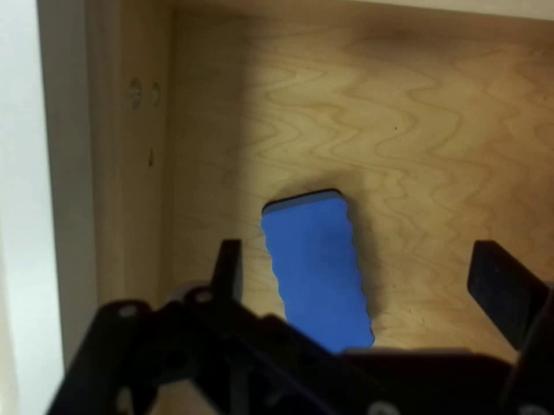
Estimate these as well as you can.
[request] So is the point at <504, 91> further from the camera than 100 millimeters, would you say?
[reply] Yes.
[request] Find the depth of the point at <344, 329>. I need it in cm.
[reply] 30.0 centimeters, roughly.
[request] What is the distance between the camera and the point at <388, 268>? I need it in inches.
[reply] It's 11.9 inches away.
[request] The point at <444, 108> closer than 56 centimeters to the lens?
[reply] Yes.
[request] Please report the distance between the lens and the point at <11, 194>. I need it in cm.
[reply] Somewhere near 11.5 centimeters.
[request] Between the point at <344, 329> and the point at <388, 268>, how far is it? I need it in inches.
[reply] Estimated: 2.1 inches.
